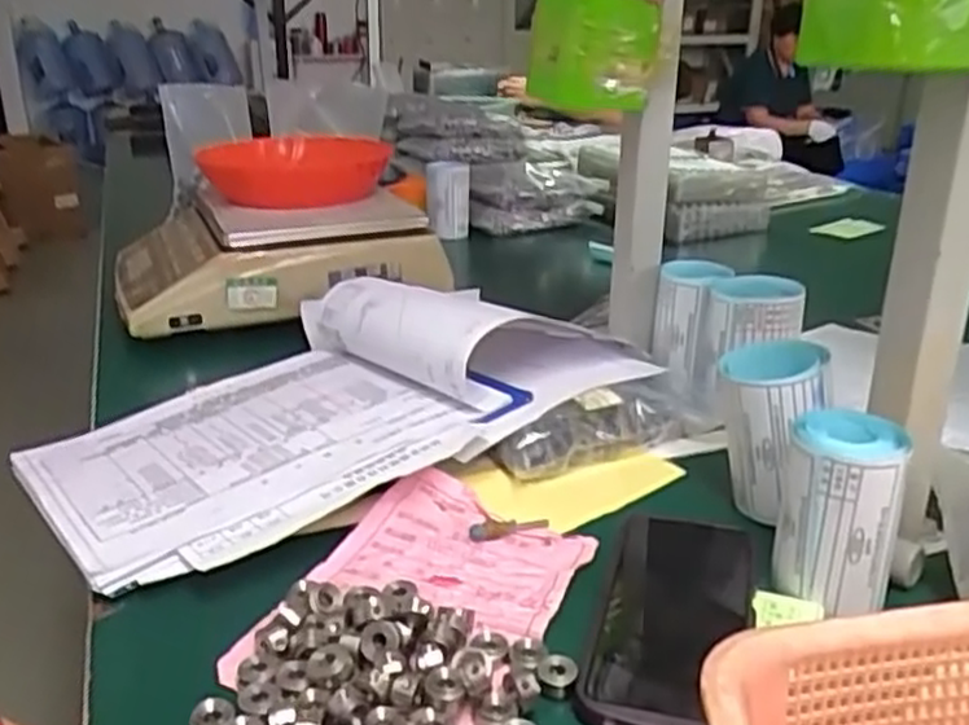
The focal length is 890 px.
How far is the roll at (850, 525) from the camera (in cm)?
48.9
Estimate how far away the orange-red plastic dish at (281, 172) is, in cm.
103.2
